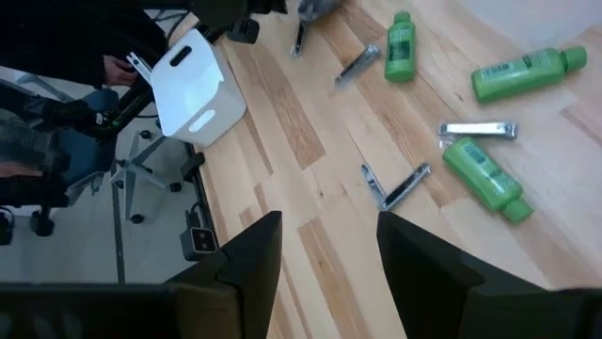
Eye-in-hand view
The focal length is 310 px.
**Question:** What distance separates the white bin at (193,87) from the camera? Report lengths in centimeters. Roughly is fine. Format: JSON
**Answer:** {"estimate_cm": 65}

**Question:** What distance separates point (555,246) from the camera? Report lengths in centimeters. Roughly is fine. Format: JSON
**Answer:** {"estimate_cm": 29}

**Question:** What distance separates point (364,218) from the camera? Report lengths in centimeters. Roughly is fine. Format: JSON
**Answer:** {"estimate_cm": 39}

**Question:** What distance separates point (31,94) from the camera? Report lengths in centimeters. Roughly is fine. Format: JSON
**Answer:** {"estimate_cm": 64}

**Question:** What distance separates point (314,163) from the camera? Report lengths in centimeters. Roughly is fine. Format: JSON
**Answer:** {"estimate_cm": 46}

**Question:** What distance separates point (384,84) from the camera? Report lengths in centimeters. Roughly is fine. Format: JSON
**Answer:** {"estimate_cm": 43}

